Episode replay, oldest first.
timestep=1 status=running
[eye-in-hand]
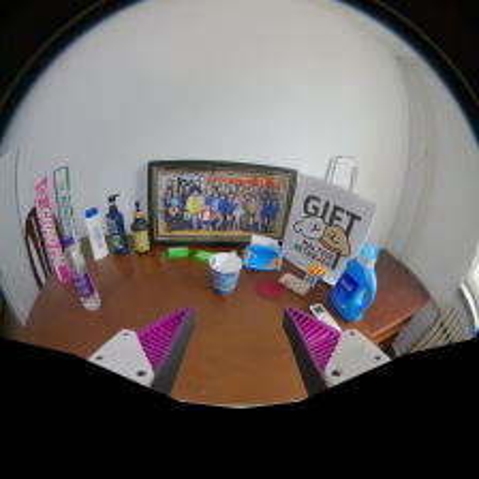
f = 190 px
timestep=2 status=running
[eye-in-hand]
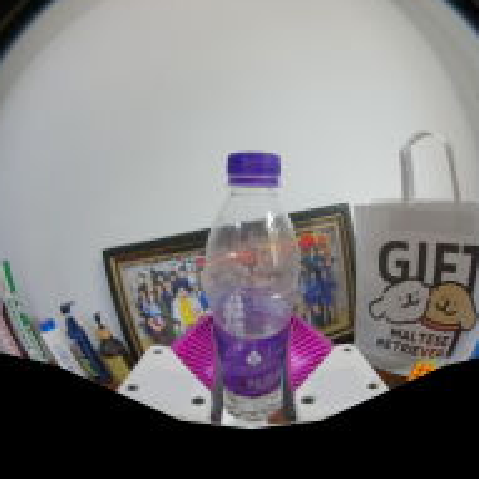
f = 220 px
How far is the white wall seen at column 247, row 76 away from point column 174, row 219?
422 millimeters
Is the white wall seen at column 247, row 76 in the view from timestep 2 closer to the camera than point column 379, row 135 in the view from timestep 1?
yep
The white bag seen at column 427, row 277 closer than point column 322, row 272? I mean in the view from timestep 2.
yep
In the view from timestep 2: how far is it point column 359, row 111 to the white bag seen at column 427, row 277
486 millimeters
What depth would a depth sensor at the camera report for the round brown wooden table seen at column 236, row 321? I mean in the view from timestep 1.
465 millimeters
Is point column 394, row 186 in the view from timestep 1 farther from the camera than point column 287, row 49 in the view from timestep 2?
yep
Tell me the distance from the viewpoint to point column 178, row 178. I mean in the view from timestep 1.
667 millimeters
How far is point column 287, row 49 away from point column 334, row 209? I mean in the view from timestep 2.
502 millimeters
